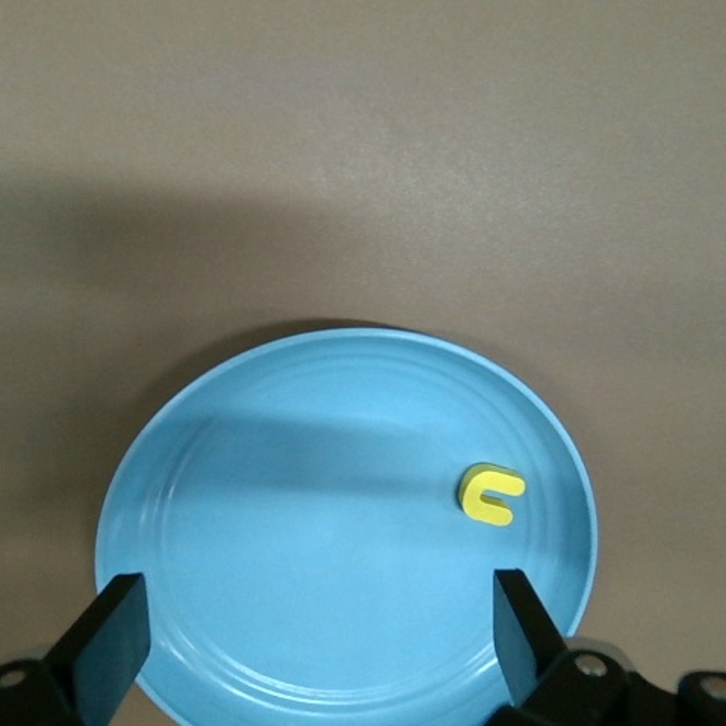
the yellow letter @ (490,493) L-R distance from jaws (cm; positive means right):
+6.6
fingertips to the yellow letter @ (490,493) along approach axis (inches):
3.2
